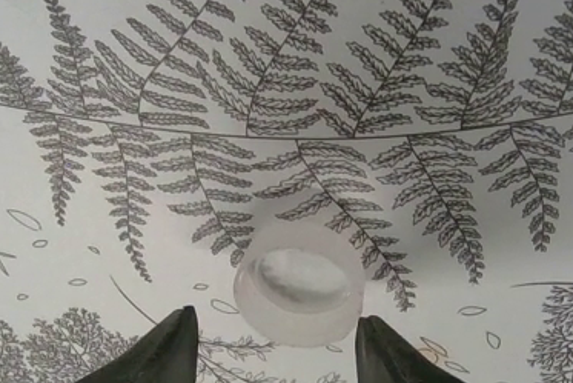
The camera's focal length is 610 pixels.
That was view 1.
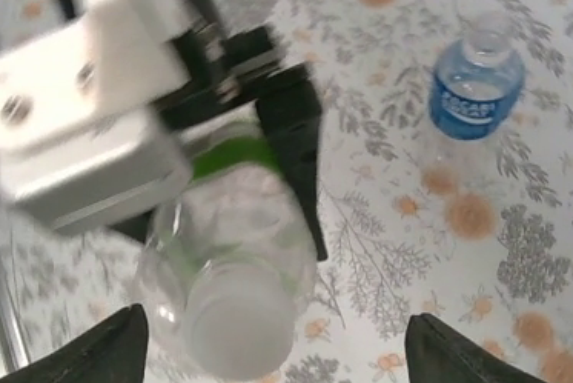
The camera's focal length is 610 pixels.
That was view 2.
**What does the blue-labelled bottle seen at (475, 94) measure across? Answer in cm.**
7.6

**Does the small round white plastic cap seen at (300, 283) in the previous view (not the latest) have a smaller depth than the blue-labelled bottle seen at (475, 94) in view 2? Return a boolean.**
true

